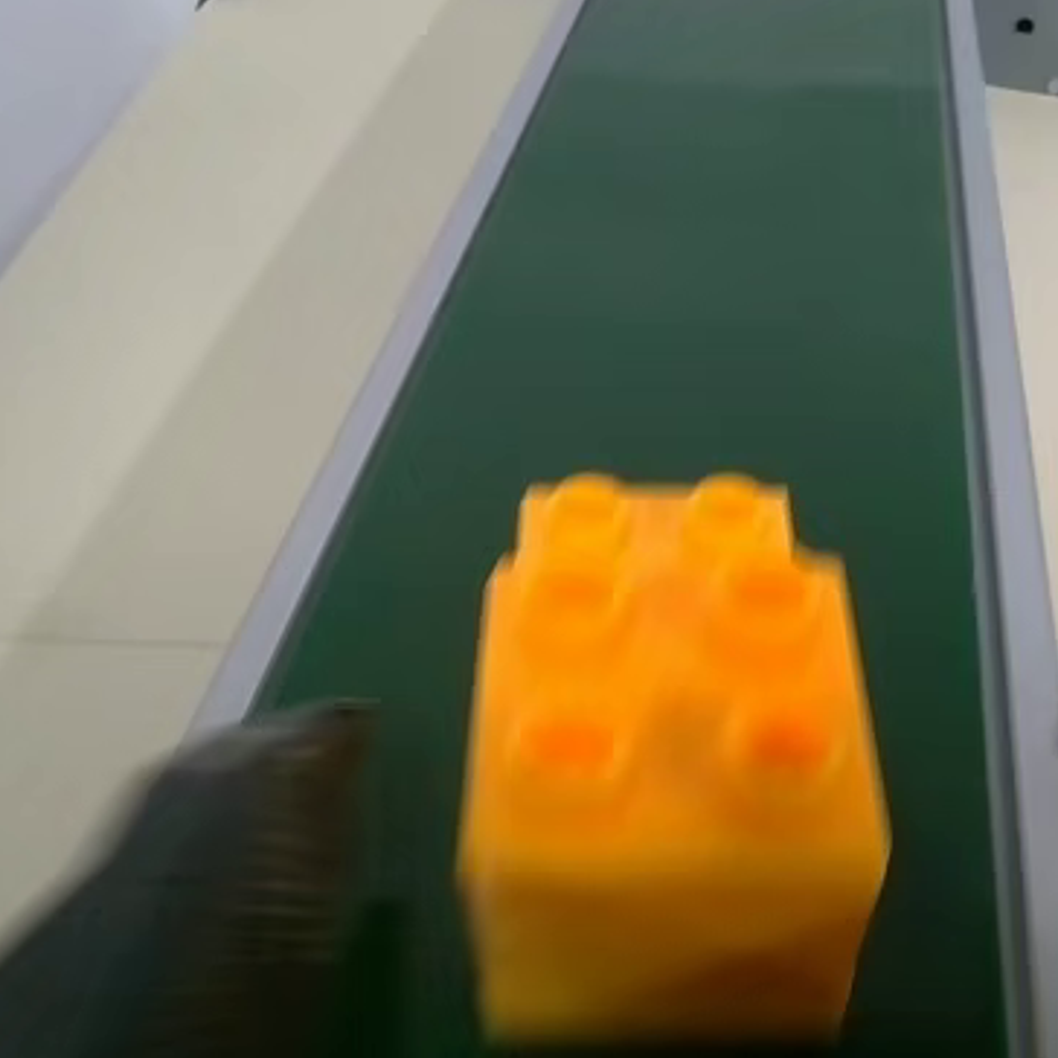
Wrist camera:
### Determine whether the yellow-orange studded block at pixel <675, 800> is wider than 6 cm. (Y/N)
N.

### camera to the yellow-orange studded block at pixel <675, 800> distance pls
Around 8.3 cm.

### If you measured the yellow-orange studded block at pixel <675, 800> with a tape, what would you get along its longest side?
Around 5.2 cm.

